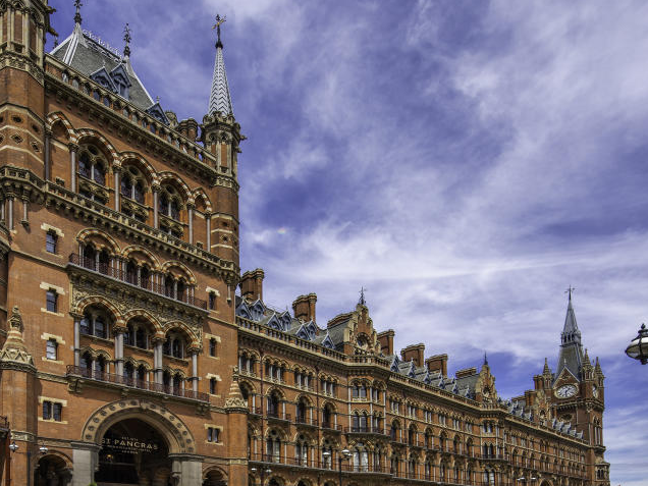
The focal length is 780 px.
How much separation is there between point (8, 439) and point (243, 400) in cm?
1871

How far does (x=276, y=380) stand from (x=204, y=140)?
20.1 meters

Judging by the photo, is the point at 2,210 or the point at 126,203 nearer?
the point at 2,210

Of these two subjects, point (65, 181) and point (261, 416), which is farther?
point (261, 416)

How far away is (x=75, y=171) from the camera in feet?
150

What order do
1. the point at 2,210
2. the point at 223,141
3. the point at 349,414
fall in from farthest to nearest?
1. the point at 349,414
2. the point at 223,141
3. the point at 2,210

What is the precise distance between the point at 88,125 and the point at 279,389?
27.3 metres

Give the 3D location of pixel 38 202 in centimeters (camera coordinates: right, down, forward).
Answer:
(-1578, -224, 4219)

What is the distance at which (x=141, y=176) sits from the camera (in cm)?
5083

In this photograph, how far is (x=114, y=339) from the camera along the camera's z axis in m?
45.3

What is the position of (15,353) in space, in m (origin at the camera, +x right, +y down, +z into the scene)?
(-15.23, 5.44, 37.93)

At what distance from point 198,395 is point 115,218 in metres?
12.5

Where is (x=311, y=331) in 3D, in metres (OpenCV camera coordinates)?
(-1.21, 8.12, 71.77)

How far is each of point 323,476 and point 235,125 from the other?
98.5 feet

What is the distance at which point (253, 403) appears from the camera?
196 feet

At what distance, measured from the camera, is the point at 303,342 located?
6661cm

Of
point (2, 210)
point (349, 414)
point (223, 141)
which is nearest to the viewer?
point (2, 210)

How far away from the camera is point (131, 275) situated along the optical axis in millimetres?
47543

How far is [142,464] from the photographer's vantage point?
4842 centimetres

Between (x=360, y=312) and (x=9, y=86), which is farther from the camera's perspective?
(x=360, y=312)

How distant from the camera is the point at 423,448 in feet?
265

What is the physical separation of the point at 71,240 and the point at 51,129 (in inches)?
267

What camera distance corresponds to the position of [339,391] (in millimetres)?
70567
